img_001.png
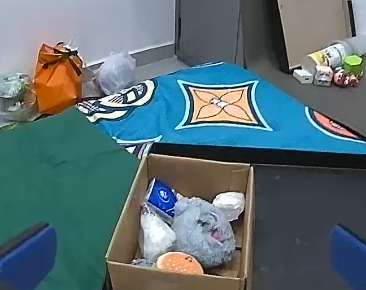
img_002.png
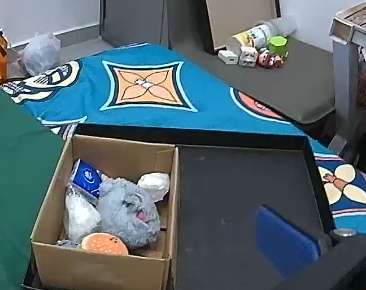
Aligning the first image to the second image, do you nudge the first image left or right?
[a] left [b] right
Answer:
[a] left
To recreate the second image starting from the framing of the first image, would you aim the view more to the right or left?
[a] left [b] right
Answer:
[b] right
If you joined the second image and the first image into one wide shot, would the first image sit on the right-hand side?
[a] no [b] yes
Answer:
[a] no
